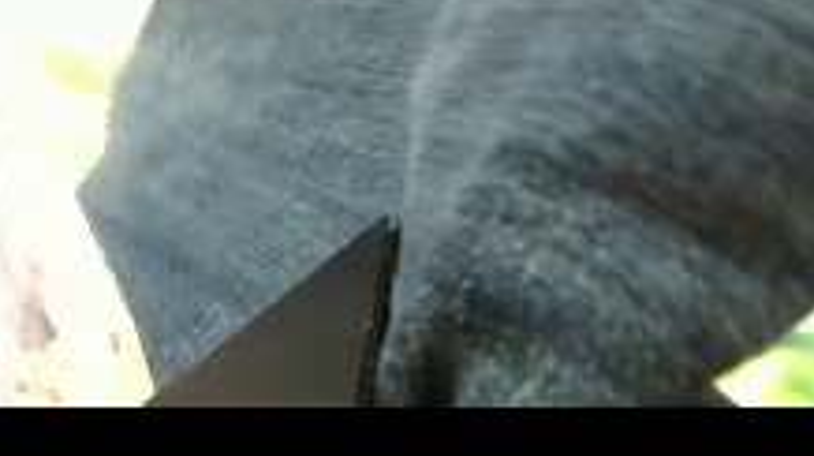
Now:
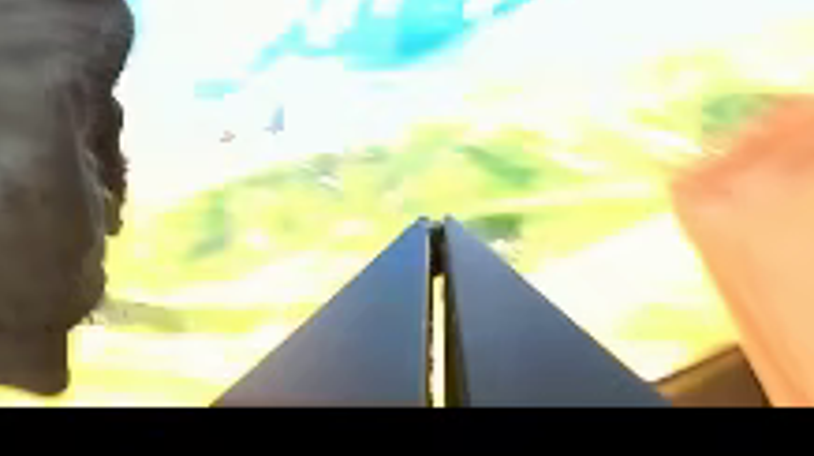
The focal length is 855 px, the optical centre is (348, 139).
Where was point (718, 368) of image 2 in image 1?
out of view
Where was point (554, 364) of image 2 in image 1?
on the gripper
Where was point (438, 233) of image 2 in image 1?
on the gripper
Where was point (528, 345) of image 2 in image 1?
on the gripper
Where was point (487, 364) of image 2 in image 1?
on the gripper
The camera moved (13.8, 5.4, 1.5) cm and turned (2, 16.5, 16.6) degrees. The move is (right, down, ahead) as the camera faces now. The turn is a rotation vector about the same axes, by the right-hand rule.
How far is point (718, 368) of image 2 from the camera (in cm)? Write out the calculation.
Match in image 1: out of view, so can't triangulate
Depth ≈ 40.5 cm
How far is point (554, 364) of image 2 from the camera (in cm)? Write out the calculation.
Match in image 1: it moves with the camera, so can't triangulate
Depth ≈ 10.7 cm
